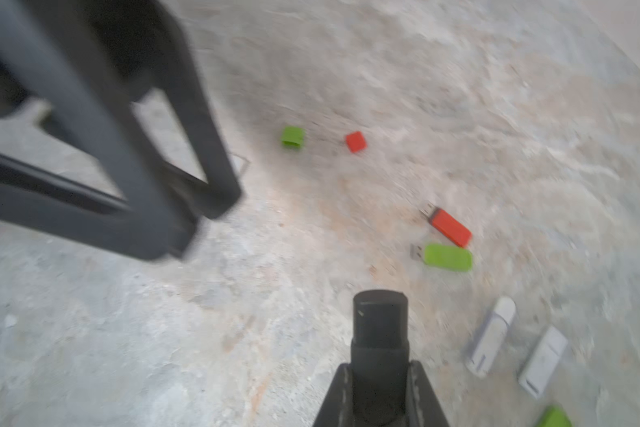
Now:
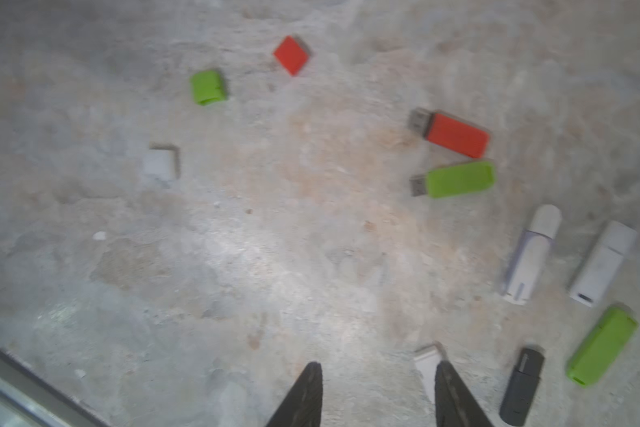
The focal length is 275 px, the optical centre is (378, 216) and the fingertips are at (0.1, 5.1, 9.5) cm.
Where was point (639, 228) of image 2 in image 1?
[569, 339]
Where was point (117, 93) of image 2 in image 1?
[224, 114]
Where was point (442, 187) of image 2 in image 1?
[434, 259]
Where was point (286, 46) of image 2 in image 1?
[354, 136]
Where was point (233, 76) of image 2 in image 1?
[312, 137]
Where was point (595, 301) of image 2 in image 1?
[540, 393]
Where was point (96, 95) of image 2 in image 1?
[209, 109]
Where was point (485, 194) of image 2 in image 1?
[463, 276]
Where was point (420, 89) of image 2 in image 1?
[431, 192]
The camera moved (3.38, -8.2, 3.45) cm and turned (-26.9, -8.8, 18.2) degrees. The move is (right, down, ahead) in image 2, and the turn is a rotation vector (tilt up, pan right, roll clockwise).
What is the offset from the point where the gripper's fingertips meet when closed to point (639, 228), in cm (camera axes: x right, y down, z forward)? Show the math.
Match in image 1: (569, 339)
Lens distortion: small, but non-square pixels can throw off triangulation
Estimated depth ≈ 19.3 cm
Right of the camera ≈ 18.5 cm
Down from the camera ≈ 0.7 cm
Offset = (right, down, depth) − fingertips = (18.5, 0.7, 19.3) − (0.1, 5.1, 9.5) = (18.4, -4.4, 9.8) cm
Would closing now pinch that exact spot? no
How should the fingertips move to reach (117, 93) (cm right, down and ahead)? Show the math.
Match in image 1: (224, 114)
Lens distortion: small
Corrected for the turn = (224, 114) rotated by (26.9, 8.8, -18.2) degrees = (191, 11)
Shift in y = 11 − 93 = -82 px
Pixels from centre = 11 − 216 = -205 px
Depth = (focal length × move down − pixels from centre × move ahead) ÷ shift = (275 × (-8.2) − (-205) × 3.45) ÷ (-82) = (-2255 − (-707.25)) ÷ (-82) = -1547.75 ÷ (-82) = 18.9 cm
Right of the camera ≈ -18.0 cm
Down from the camera ≈ -8.0 cm
Offset = (right, down, depth) − fingertips = (-18.0, -8.0, 18.9) − (0.1, 5.1, 9.5) = (-18.1, -13.1, 9.4) cm
Would closing now pinch that exact spot? no
